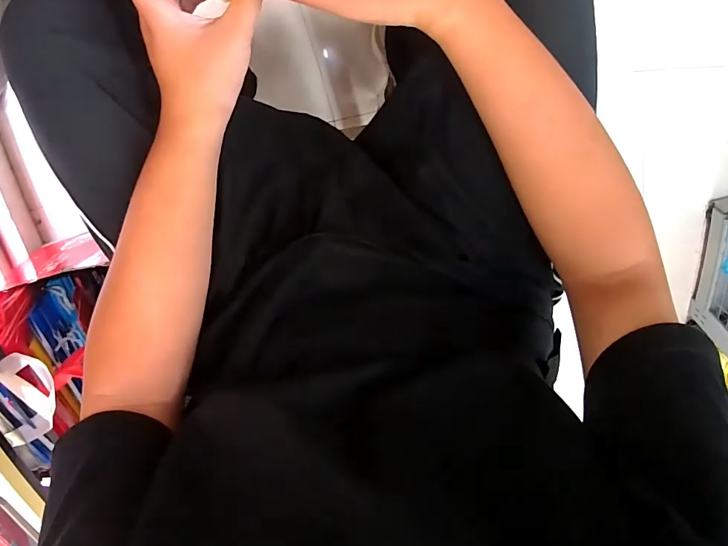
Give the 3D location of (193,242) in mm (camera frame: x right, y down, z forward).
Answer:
(-124, -23, 316)

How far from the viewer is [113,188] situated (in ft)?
1.057

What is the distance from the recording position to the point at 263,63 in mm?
828

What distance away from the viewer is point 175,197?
29.8cm

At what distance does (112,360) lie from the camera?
0.303 meters

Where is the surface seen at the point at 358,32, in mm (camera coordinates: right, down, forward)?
(14, -465, 809)

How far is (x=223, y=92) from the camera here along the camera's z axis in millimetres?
291

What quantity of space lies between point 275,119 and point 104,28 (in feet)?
0.571

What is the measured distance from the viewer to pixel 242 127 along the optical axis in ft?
1.216

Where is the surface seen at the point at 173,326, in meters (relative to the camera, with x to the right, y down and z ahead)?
(-0.139, 0.040, 0.314)

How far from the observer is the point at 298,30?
2.692 ft

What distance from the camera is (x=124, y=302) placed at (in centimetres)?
30.2

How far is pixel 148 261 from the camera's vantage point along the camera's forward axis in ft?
0.987
